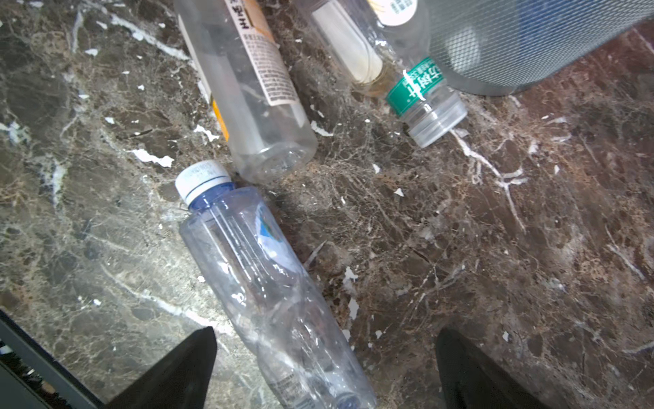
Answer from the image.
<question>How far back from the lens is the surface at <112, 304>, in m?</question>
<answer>The camera is 0.166 m from the surface at <112, 304>.</answer>
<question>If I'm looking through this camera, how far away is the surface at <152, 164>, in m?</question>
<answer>The surface at <152, 164> sits about 0.179 m away.</answer>
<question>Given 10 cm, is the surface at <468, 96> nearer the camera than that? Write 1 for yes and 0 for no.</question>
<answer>0</answer>
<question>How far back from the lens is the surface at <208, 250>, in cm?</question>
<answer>Its depth is about 13.1 cm.</answer>
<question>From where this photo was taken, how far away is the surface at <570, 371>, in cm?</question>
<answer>Approximately 20.4 cm.</answer>
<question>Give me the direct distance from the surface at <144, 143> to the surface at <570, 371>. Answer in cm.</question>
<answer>Close to 40.5 cm.</answer>
